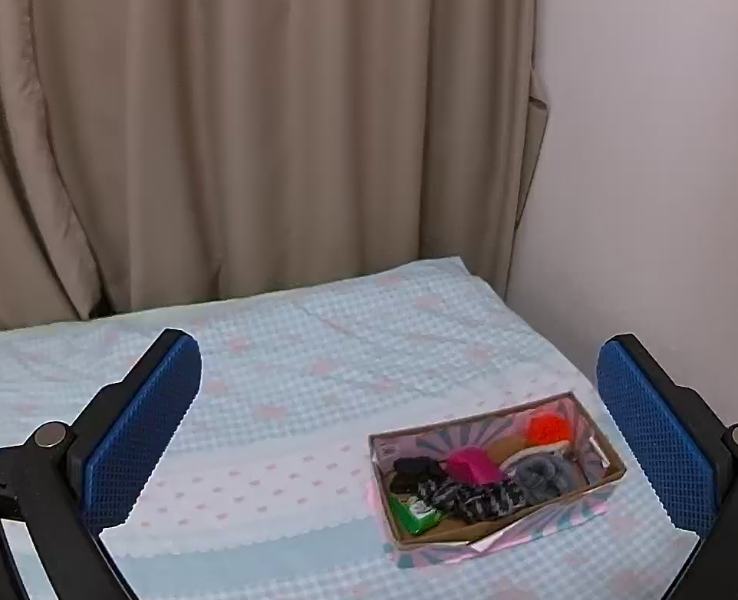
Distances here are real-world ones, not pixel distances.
the point at (328, 6) to the point at (215, 246) dist = 592 mm
the point at (206, 8) distance from lens = 734 mm
range offset the point at (215, 246) behind the point at (328, 6) = 308 mm
the point at (459, 423) camera distance = 663 mm
depth at the point at (595, 190) = 851 mm
Euclidean the point at (459, 423)–the point at (371, 139) = 633 mm
the point at (371, 139) depth value = 987 mm
the point at (397, 115) z distance from camera = 961 mm
